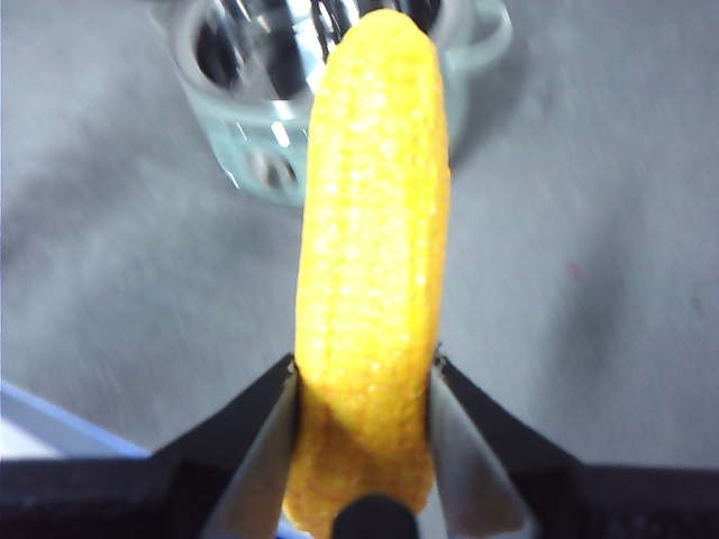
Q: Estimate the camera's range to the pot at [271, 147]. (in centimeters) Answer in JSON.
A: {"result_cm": 36}
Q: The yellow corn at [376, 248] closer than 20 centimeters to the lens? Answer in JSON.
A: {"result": true}
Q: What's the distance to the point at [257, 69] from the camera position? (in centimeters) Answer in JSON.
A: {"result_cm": 47}
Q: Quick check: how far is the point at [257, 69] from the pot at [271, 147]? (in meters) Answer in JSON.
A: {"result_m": 0.14}
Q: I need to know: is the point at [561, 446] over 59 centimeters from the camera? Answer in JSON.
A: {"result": false}
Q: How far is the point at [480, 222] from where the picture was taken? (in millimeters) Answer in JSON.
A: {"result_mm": 438}
